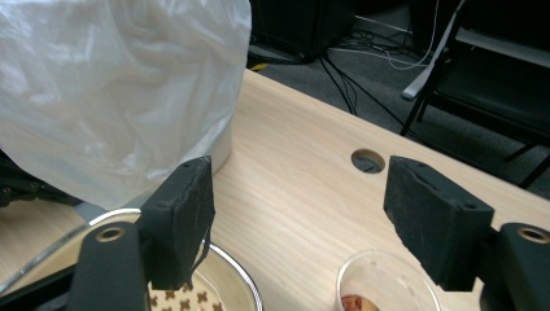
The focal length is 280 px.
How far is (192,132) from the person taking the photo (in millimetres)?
274

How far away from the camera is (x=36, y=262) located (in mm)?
166

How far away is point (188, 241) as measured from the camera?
0.075 m

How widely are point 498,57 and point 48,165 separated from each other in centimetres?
145.0

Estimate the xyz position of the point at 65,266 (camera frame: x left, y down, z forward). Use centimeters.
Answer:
(13.3, 7.1, 17.7)

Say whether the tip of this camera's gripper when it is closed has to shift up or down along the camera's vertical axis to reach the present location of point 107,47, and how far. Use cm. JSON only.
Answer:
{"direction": "up", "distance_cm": 7.6}

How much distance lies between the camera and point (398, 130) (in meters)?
1.459

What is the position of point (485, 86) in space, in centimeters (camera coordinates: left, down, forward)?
(-72.8, -23.8, 96.4)

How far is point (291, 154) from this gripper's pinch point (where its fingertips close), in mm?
305

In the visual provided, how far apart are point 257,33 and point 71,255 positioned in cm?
196.8

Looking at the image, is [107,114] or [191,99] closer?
[107,114]

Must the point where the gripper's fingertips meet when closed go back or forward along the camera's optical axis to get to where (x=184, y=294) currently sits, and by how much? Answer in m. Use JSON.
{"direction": "forward", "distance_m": 0.067}

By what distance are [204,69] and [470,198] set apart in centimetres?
23.0

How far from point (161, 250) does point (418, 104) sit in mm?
1187

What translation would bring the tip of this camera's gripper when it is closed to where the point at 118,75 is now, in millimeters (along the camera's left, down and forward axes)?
(117, -62, 82)

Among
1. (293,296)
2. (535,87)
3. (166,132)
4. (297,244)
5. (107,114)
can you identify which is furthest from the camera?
(535,87)

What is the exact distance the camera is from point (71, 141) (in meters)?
0.219

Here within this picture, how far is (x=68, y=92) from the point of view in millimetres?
179

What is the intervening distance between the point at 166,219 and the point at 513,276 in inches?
2.88

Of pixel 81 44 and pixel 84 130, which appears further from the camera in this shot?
pixel 84 130

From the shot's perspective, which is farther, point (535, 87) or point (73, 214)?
point (535, 87)

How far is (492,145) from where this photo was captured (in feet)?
4.496

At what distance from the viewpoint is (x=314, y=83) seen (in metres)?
1.725

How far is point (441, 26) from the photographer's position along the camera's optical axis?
1793 mm

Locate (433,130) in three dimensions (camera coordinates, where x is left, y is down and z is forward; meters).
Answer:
(-0.814, -0.128, 1.435)

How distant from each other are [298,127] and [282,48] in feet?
5.235

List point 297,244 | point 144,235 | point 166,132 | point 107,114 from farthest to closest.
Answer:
point 297,244
point 166,132
point 107,114
point 144,235
